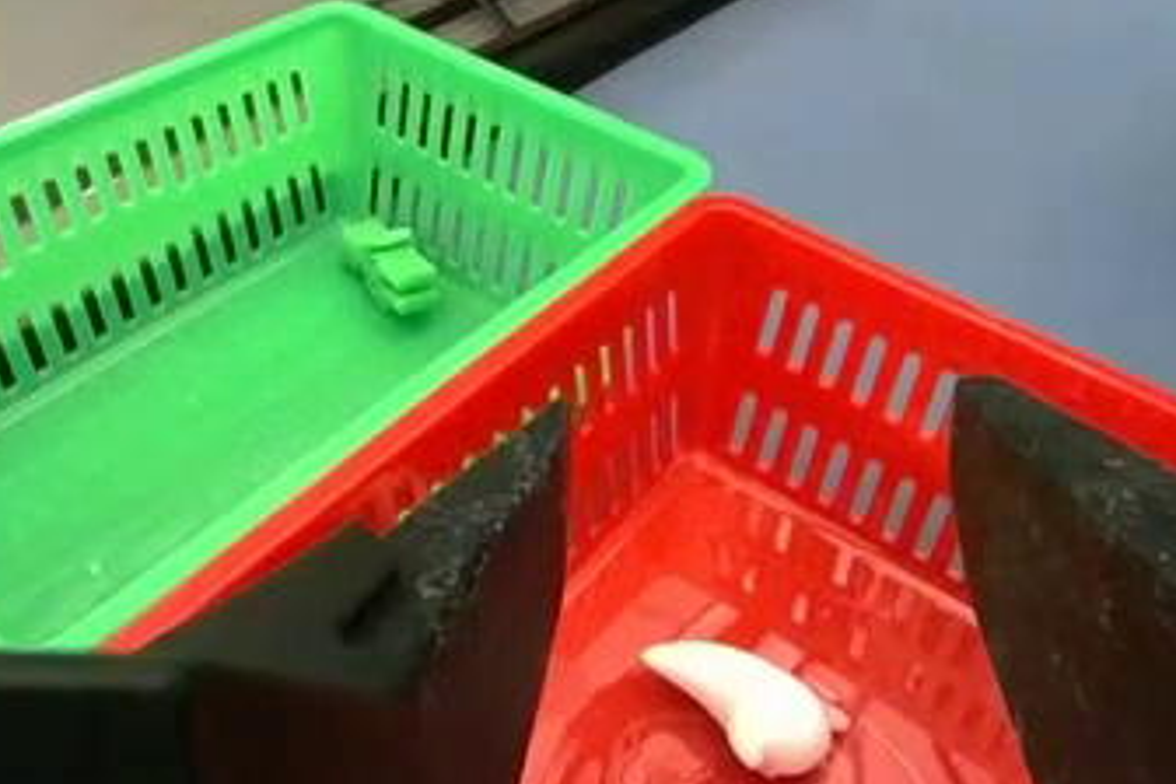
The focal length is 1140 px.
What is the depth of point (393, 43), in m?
0.266
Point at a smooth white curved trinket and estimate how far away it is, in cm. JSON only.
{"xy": [743, 701], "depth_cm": 18.1}
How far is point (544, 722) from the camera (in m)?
0.187
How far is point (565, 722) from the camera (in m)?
0.187
